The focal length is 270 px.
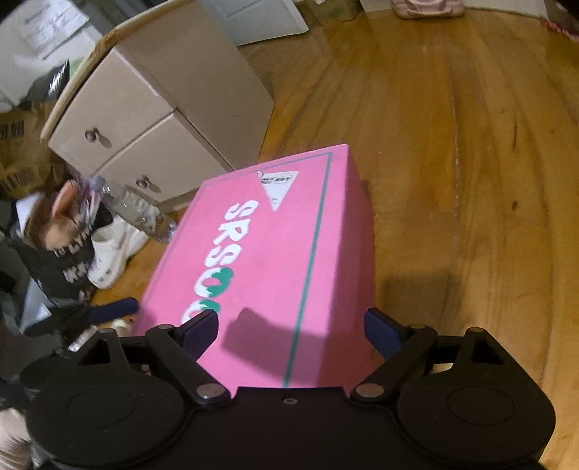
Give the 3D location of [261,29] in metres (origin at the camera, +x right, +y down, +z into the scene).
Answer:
(-0.142, -1.149, 1.031)

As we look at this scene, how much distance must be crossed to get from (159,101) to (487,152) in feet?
1.584

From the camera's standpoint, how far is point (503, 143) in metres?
0.286

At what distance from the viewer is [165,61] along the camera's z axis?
1.006ft

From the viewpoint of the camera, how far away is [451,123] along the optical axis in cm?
35.0

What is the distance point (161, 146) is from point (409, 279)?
1.376ft

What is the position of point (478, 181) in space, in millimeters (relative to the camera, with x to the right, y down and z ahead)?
(254, -95, 287)

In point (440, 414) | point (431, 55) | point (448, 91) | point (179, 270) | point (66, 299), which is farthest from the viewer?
point (66, 299)

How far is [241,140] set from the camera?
488 millimetres

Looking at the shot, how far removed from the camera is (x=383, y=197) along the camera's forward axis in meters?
0.350

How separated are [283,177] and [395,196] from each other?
16.9 centimetres

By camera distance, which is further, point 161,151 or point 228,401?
point 161,151

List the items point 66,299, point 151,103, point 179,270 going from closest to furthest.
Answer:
point 179,270 < point 151,103 < point 66,299

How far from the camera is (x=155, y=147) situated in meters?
0.392

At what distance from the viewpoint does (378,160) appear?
38.5 centimetres

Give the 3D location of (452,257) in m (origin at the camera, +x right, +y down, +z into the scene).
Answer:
(0.186, 0.006, 0.267)

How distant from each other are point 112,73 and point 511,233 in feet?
1.850

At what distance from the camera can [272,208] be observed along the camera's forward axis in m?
0.243

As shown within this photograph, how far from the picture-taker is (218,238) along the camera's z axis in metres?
0.253

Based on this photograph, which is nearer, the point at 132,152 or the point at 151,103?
the point at 151,103

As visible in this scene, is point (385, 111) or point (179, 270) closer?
point (179, 270)

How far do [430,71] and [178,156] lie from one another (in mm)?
555

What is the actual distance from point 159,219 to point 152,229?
0.98 inches
